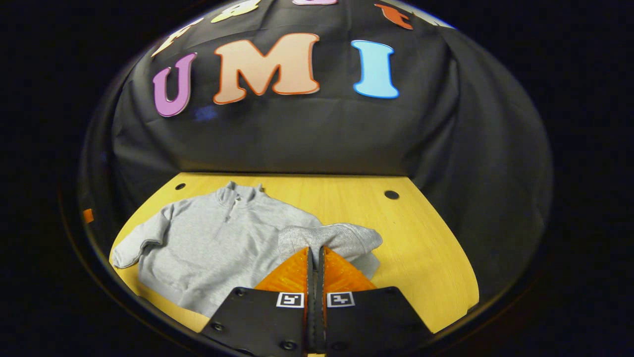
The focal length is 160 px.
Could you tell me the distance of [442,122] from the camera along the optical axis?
19.25 inches

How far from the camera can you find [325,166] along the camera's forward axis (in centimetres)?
58.0

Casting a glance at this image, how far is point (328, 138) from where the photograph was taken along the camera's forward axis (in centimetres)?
52.6

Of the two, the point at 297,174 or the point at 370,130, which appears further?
the point at 297,174

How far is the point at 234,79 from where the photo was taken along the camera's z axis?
381 millimetres

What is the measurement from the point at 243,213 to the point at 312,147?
0.335m

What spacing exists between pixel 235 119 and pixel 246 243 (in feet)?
1.518

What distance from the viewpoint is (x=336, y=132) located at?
0.517 metres

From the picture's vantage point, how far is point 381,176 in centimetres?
61.0

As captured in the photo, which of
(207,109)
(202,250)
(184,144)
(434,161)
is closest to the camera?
(202,250)

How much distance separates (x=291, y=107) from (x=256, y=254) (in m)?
0.489

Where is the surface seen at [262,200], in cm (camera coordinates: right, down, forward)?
(-15.5, 5.6, 42.4)

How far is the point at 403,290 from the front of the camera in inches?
8.08

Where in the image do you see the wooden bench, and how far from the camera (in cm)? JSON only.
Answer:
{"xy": [421, 248], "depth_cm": 29.7}

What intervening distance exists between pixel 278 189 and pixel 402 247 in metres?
0.415

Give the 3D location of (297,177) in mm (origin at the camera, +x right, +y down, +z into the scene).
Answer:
(-75, -24, 585)

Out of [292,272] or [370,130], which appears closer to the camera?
[292,272]

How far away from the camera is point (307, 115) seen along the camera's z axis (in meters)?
0.485
